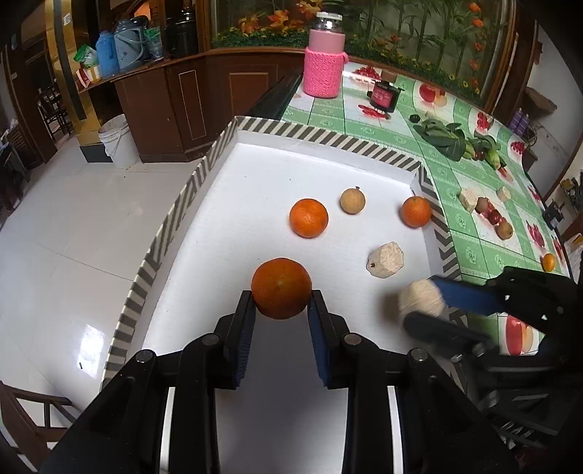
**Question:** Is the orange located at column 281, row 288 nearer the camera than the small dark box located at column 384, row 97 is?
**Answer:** yes

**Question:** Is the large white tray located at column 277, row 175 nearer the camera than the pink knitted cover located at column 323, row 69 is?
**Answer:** yes

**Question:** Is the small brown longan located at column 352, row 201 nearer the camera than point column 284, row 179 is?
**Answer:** yes

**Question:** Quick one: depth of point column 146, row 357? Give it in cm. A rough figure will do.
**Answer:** approximately 6 centimeters

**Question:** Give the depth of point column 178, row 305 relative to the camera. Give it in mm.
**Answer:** approximately 141 millimeters

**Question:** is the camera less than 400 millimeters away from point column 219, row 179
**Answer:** yes

